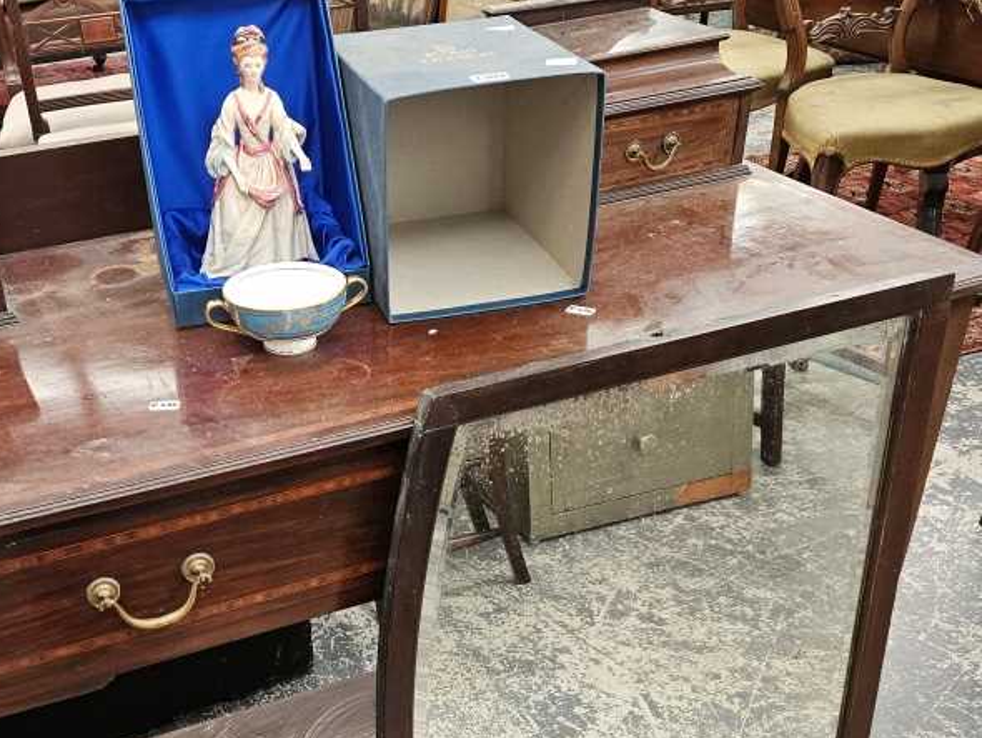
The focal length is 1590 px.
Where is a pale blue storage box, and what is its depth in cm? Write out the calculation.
Pixel: (473, 164)
Opposite edges: (450, 24), (496, 307)
Apparent size = √((496 − 450)² + (307 − 24)²) = 287 px
Actual size ≈ 27.5 cm
Distance = focal length × actual size ÷ apparent size = 1590 × 27.5 ÷ 287 = 152.4 cm
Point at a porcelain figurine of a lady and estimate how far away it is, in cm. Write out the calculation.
Pixel: (255, 172)
Opposite edges: (252, 25), (255, 265)
Apparent size = √((255 − 252)² + (265 − 25)²) = 240 px
Actual size ≈ 22.0 cm
Distance = focal length × actual size ÷ apparent size = 1590 × 22.0 ÷ 240 = 145.8 cm
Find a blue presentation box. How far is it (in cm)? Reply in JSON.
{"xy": [197, 99], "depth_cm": 146.6}
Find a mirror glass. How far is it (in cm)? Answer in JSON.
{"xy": [639, 665], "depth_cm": 159.4}
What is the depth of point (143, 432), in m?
1.345
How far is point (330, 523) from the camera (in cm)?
139.3
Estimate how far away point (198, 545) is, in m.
1.349
